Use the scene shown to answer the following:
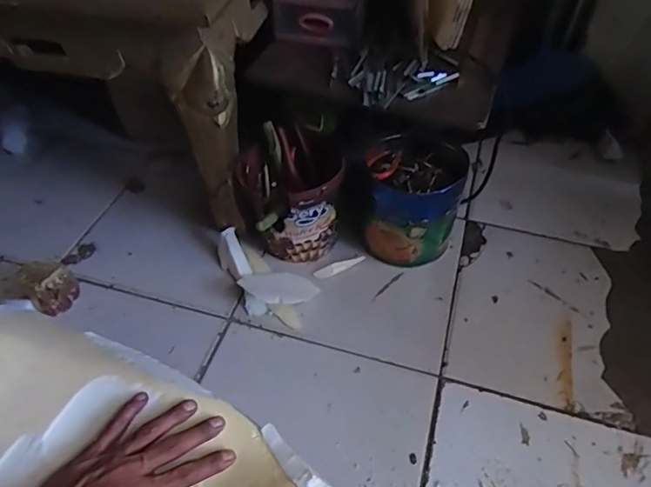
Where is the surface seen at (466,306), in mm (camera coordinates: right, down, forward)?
(203, 91, 719)

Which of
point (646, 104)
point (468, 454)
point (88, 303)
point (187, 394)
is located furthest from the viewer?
point (646, 104)

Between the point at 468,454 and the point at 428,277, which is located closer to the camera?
the point at 468,454

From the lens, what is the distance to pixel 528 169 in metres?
0.92

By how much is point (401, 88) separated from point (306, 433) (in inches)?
17.98

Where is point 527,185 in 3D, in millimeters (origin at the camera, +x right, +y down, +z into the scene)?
(360, -103, 883)

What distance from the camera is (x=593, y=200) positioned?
0.86 metres

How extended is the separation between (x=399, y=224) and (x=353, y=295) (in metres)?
0.12

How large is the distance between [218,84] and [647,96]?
0.80m

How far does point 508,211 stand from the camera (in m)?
0.85

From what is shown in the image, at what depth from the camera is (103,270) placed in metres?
0.76

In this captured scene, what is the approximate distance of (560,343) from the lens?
682mm

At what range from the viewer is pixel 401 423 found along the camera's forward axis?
23.97 inches

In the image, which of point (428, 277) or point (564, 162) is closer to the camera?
point (428, 277)

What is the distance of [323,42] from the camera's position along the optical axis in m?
0.70

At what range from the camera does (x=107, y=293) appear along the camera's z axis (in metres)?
0.73

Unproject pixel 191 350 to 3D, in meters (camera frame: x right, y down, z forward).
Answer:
(-0.180, 0.144, 0.665)

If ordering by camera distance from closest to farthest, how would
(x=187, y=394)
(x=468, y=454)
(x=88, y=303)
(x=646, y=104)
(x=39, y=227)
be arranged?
(x=187, y=394), (x=468, y=454), (x=88, y=303), (x=39, y=227), (x=646, y=104)

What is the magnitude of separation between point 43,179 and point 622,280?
95.7 centimetres

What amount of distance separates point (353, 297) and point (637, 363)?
387mm

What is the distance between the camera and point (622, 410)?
619 mm

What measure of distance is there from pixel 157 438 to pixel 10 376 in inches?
6.62
